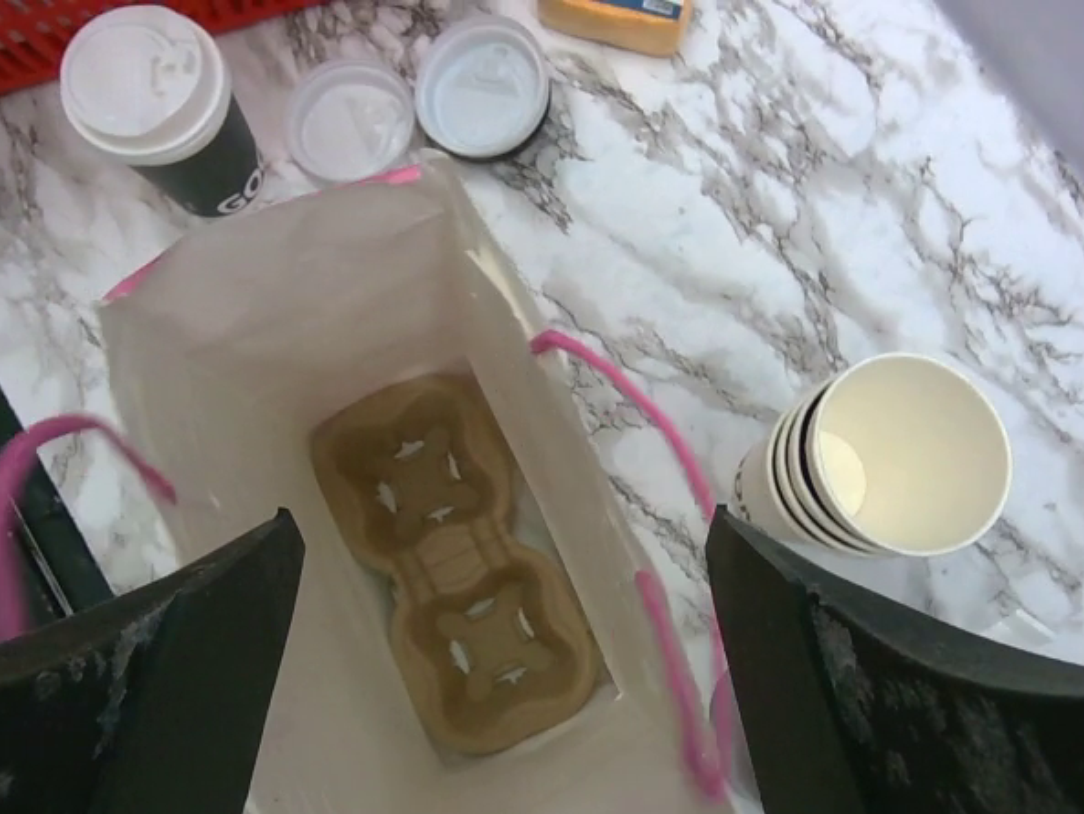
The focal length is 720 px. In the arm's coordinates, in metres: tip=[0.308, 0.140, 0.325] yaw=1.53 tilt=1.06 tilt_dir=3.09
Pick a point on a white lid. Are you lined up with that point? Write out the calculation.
White lid: pixel (483, 83)
Where the gripper would land if lowered vertically: (512, 565)
Gap right in the picture ≈ -0.018 m
Gap up in the picture ≈ 0.324 m
Picture right, in the arm's axes = (cos(yaw), sin(yaw)) = (cos(1.53), sin(1.53)) = (0.041, 0.999)
Picture up, in the arm's axes = (-sin(yaw), cos(yaw)) = (-0.999, 0.041)
Move = gap right × picture right + gap up × picture up = -0.018 × (0.041, 0.999) + 0.324 × (-0.999, 0.041) = (-0.324, -0.005) m
New position = tip + move = (0.308, 0.140) + (-0.324, -0.005) = (-0.016, 0.135) m
Distance to move = √((-0.324)² + (-0.005)²) = 0.324 m
Lined up (within 0.02 m)? 0.324 ≥ 0.02, so no
